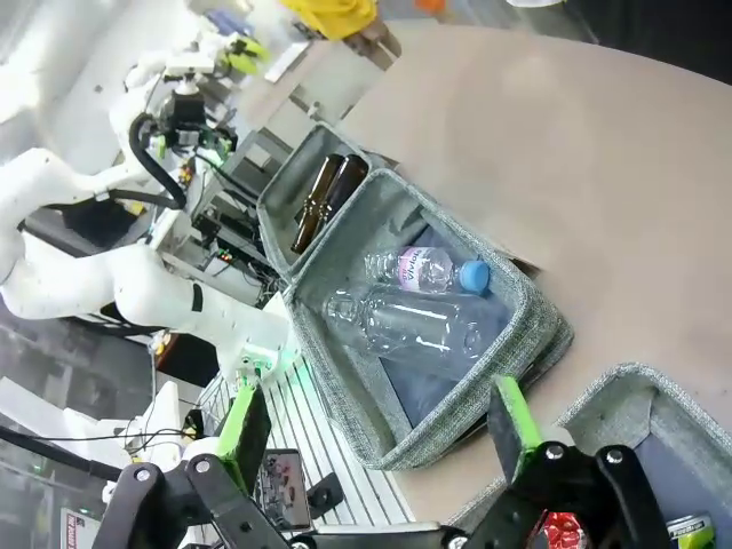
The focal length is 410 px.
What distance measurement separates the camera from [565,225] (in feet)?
1.33

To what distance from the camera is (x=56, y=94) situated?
10.315ft

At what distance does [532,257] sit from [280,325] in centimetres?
64.1

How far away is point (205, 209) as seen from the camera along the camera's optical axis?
88.12 inches

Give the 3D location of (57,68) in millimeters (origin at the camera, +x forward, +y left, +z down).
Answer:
(2807, 3001, -2079)

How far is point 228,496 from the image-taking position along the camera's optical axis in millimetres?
82

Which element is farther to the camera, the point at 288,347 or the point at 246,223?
the point at 246,223

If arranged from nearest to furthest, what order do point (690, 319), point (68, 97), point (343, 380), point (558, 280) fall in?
point (690, 319), point (558, 280), point (343, 380), point (68, 97)

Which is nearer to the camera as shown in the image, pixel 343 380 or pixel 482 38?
pixel 343 380

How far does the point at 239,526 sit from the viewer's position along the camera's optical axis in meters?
0.07

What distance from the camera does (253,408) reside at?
0.409 ft

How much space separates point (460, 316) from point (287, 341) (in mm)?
545

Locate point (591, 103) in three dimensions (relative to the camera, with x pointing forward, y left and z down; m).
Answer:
(0.439, -0.286, -0.227)

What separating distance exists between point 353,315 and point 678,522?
1.394ft

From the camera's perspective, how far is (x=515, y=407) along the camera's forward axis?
0.12 metres

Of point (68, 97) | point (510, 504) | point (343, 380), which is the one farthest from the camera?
point (68, 97)

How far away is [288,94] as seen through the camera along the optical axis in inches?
82.82

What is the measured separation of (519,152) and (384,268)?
0.760 ft

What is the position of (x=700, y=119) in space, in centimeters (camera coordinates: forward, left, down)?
(32.0, -36.4, -17.8)

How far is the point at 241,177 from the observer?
7.072ft

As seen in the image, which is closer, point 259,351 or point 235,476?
point 235,476

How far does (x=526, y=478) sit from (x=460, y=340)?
1.136 ft

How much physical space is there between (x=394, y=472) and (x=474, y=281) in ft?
0.72
